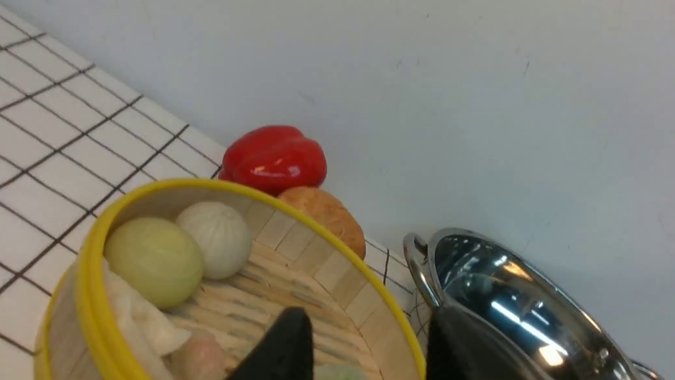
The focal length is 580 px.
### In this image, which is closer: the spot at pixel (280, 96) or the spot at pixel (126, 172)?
The spot at pixel (126, 172).

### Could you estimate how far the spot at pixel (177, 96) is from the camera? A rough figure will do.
About 56 cm.

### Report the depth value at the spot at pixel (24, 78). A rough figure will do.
About 46 cm.

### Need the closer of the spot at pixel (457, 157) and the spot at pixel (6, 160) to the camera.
The spot at pixel (6, 160).

